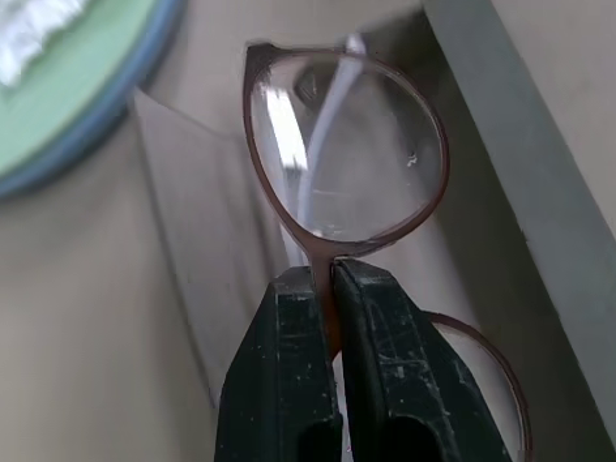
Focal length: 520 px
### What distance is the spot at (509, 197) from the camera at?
12.7 cm.

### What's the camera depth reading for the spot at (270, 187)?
12.5 cm from the camera.

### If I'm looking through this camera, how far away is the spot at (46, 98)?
It's about 19.4 cm away.

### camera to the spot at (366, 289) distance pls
I'd estimate 8.5 cm.

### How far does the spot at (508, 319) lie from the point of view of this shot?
13.8 cm from the camera.

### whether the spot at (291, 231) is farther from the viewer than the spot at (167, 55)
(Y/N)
N

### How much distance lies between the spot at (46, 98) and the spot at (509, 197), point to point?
About 17.1 cm.

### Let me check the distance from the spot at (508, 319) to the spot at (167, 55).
The distance is about 14.8 cm.

